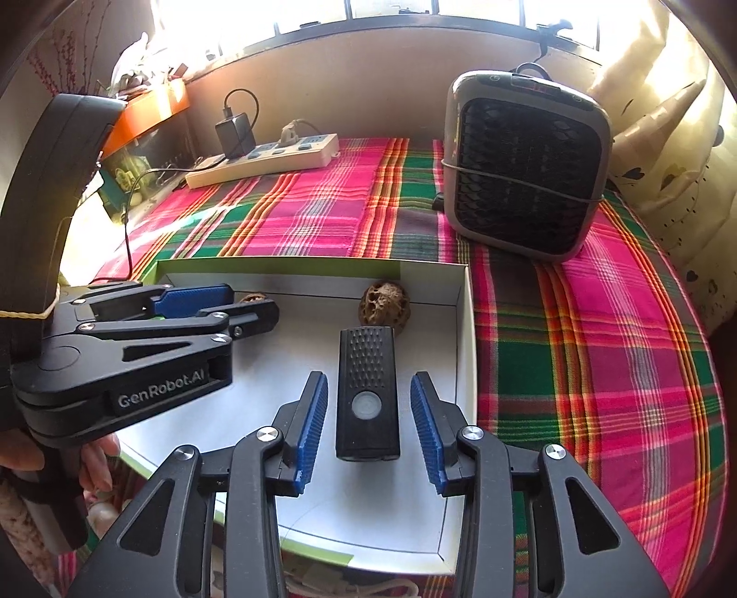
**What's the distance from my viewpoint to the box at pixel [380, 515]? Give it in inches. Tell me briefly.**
In this image, the depth of the box at pixel [380, 515] is roughly 4.1 inches.

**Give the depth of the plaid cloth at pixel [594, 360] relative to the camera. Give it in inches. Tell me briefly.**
The plaid cloth at pixel [594, 360] has a depth from the camera of 5.4 inches.

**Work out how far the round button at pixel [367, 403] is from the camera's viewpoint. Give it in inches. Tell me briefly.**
Measured from the camera, the round button at pixel [367, 403] is 4.7 inches away.

